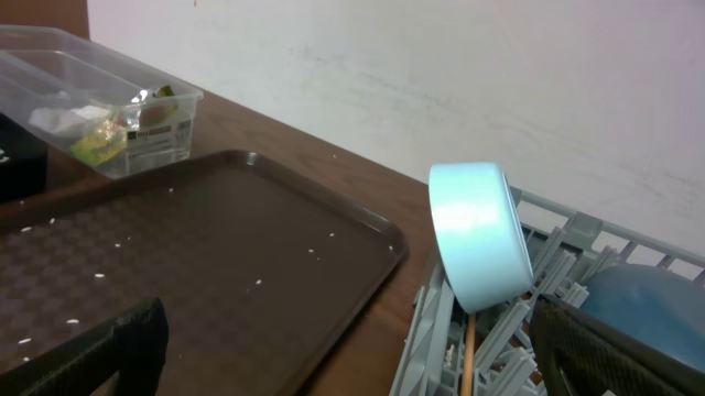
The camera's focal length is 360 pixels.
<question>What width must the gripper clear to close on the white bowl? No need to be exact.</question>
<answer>2 inches</answer>
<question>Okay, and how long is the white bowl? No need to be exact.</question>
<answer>4 inches</answer>
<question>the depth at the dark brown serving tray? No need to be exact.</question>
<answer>15 inches</answer>
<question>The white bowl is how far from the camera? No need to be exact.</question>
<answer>9 inches</answer>
